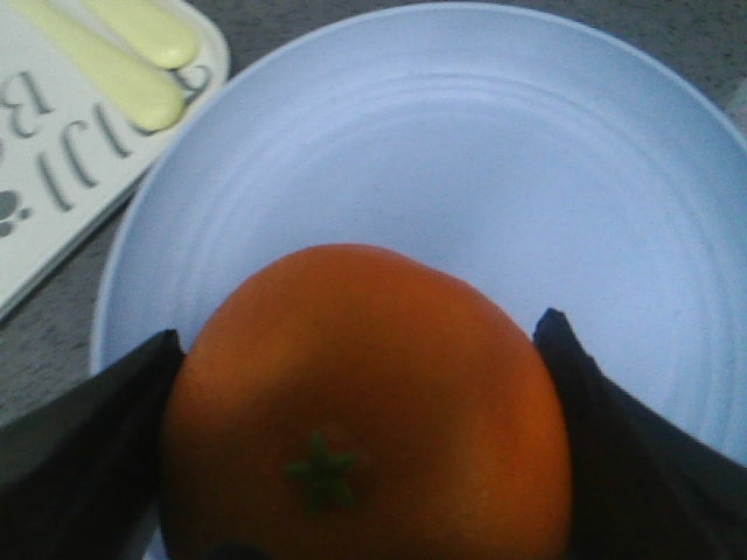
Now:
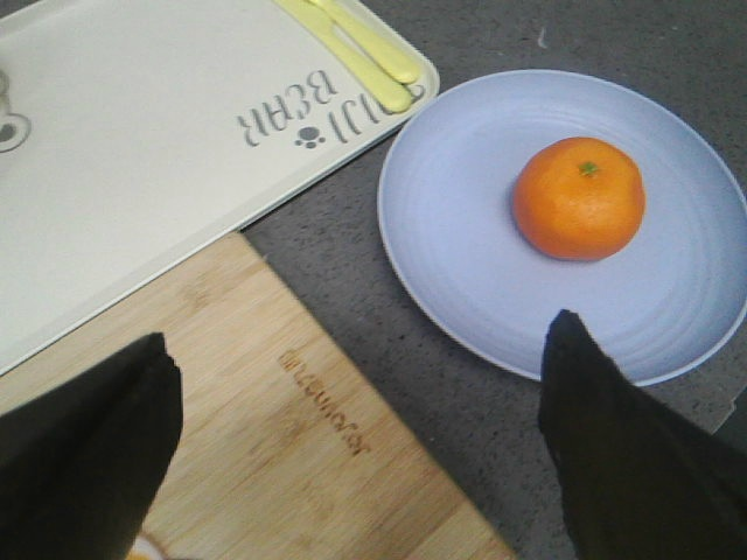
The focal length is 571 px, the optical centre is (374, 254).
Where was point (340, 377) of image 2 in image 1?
out of view
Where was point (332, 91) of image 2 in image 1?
[43, 109]
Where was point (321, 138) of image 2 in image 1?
[24, 210]
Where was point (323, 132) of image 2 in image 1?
[29, 197]
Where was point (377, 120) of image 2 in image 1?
[127, 151]
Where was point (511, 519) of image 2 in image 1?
out of view
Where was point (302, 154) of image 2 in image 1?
out of view
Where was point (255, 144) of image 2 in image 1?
out of view
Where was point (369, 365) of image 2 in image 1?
out of view
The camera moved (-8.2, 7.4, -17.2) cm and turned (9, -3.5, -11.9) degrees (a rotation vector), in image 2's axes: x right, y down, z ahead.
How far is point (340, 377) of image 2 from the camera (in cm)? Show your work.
Same point in image 1: out of view, so can't triangulate
Estimated depth ~ 31.1 cm
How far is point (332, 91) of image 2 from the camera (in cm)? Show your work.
Same point in image 1: (43, 109)
Lens distortion: small
Without the rotation = (43, 109) rotated by (-9, 3.5, 11.9) degrees = (123, 147)
Parallax in x = 123 - 332 = -209 px
Pixels from centre = 123 - 374 = -251 px
Depth = (focal length * move right - pixels from centre * move ahead) / parallax = (571 * (-8.2) - (-251) * (-17.2)) / (-209) = (-4682.2 - 4317.2) / (-209) = -8999.4 / (-209) = 43.1 cm
